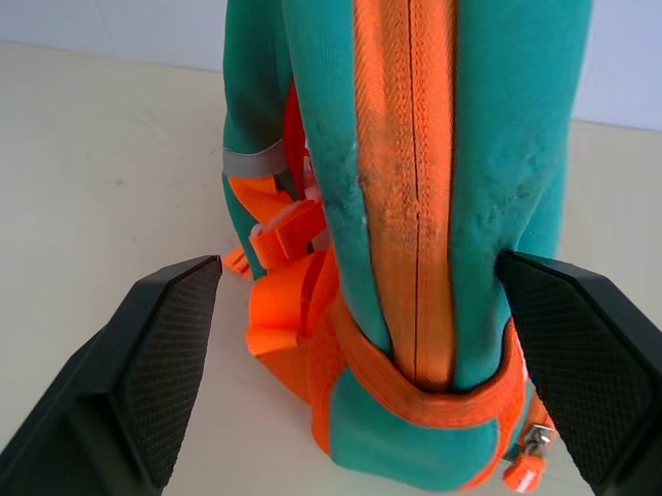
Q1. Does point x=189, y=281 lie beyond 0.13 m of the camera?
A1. No

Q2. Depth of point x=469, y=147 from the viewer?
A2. 0.08 m

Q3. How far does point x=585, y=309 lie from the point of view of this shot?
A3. 0.07 m

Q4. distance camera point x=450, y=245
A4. 0.09 m

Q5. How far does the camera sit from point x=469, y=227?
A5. 0.09 m

